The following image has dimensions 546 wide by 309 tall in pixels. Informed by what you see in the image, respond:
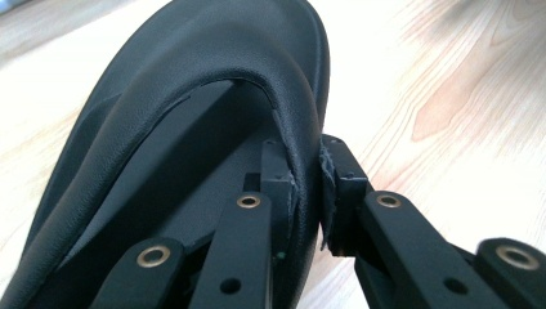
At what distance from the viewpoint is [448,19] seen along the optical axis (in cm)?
23.8

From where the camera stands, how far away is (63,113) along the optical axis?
0.167 metres

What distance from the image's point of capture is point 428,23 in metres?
0.233

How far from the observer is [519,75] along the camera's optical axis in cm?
22.7

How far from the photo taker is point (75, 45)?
0.183 metres

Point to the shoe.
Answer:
(193,116)

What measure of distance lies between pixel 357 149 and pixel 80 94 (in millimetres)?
179

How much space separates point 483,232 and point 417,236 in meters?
0.159

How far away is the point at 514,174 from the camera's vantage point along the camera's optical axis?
0.195 m

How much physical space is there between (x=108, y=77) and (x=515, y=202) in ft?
0.917

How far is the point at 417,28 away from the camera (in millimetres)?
230

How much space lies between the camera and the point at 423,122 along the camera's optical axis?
0.199 m

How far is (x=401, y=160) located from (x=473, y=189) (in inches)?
2.08

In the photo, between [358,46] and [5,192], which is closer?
[5,192]

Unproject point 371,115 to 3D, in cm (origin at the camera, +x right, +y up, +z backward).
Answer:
(6.9, 2.8, -19.6)

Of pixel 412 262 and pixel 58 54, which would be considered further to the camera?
pixel 58 54

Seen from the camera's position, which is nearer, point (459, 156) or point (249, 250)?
point (249, 250)

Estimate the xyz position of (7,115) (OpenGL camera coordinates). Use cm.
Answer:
(-15.6, 2.3, -16.2)
